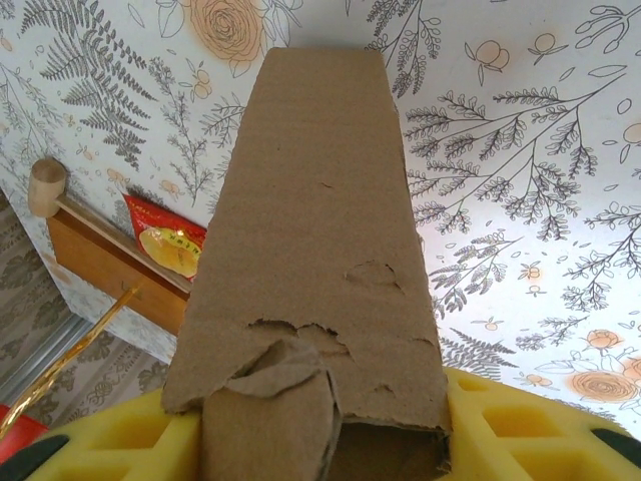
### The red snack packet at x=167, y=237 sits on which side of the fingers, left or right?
left

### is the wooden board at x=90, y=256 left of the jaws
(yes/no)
Yes

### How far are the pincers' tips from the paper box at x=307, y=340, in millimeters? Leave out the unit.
26

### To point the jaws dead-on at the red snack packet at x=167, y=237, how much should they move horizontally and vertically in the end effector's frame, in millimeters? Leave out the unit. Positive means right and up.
[-137, -72]

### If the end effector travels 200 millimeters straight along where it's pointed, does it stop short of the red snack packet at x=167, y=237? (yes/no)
Yes

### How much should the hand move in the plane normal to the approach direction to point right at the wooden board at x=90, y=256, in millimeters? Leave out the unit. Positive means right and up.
[-255, -125]

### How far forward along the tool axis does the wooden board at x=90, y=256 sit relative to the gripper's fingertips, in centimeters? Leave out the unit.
31.2

